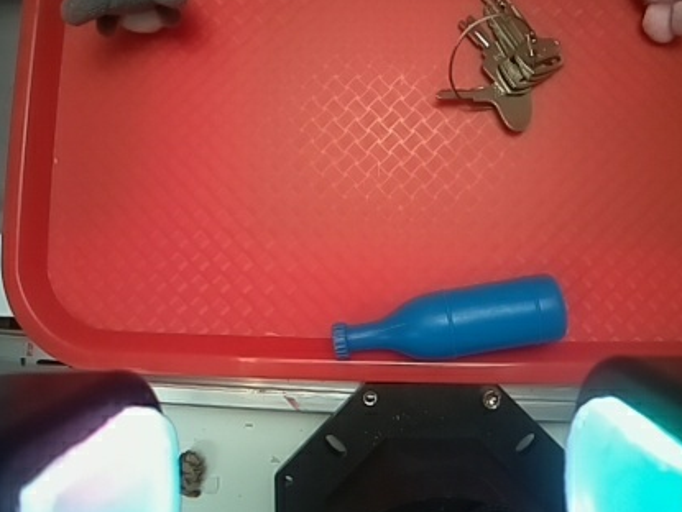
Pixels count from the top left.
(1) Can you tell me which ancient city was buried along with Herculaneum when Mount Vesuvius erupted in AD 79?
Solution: Pompeii was buried along with Herculaneum in that eruption.
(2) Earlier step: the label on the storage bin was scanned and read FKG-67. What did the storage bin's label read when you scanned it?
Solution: The storage bin's label read FKG-67.
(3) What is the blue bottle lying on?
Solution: The blue bottle is lying on a red tray.
(4) Camera-to-point at (258, 348) range?
Solution: Around 11 in.
(5) what's the real distance the red tray at (345, 222) to the silver keys at (503, 58)
Solution: Around 5 in.
(6) Quick one: depth of the red tray at (345, 222)?
Solution: Around 11 in.
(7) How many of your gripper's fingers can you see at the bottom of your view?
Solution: Two fingers.
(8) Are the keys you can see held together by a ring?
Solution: Yes, they're on a ring.
